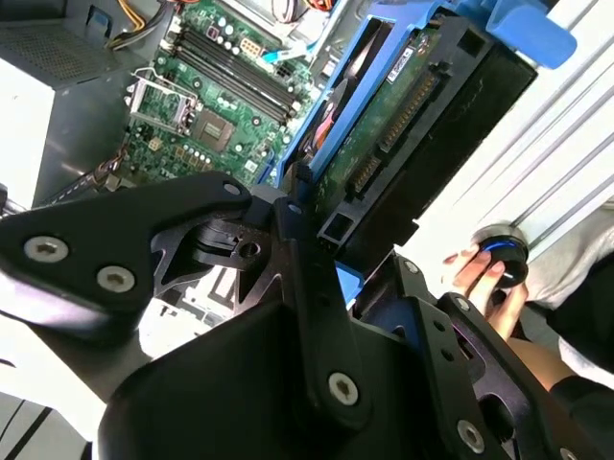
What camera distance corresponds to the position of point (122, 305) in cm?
6.5

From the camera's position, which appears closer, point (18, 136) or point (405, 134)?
point (405, 134)

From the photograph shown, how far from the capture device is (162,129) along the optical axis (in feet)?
1.46

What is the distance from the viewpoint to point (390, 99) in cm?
11.8

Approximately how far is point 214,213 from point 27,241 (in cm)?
4.3

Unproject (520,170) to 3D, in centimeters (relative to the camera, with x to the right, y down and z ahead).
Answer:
(24.5, -6.6, 43.0)

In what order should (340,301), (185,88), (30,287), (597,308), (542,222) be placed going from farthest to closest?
(597,308), (542,222), (185,88), (340,301), (30,287)

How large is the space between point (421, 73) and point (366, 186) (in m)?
0.04

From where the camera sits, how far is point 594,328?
0.70 meters

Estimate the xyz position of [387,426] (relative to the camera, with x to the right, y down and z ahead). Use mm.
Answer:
(15, 37, 70)

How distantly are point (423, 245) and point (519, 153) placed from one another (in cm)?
15.6

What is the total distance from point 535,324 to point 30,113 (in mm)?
964

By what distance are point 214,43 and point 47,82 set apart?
16.0 cm

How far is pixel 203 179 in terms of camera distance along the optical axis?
10.7 cm

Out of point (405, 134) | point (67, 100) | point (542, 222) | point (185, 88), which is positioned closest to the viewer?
point (405, 134)

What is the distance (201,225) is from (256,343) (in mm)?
44

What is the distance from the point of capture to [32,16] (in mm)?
356

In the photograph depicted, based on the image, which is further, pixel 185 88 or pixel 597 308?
pixel 597 308

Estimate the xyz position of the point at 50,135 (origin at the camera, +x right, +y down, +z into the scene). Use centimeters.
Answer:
(-21.5, -7.8, 31.7)

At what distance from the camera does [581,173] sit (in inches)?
16.62

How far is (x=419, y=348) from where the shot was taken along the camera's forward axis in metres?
0.09

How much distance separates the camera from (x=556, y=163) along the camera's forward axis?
0.42 metres
